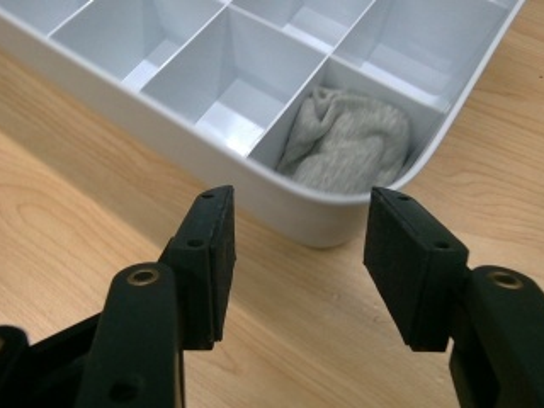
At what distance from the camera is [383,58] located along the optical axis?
24.2 centimetres

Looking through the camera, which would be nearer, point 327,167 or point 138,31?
point 327,167

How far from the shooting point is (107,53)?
8.66 inches

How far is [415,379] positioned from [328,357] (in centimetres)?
4.1

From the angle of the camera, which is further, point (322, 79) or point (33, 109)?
point (33, 109)

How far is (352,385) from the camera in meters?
0.17

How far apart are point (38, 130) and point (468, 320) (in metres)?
0.25

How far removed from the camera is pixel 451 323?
0.07 meters

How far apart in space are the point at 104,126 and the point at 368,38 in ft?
0.56

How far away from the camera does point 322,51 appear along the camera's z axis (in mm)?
177

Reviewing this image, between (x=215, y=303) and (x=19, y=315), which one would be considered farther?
(x=19, y=315)

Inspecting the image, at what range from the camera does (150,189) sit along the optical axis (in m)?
0.21

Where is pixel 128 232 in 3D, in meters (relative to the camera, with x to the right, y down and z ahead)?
(-0.079, 0.015, 0.202)

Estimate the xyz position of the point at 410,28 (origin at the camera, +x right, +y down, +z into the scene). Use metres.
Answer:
(0.084, -0.107, 0.224)

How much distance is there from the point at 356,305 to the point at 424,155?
0.09 meters

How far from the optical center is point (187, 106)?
20.7 centimetres

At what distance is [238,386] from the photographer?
17.2 cm

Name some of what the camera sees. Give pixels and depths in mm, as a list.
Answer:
- crumpled grey cloth (349, 140): 180 mm
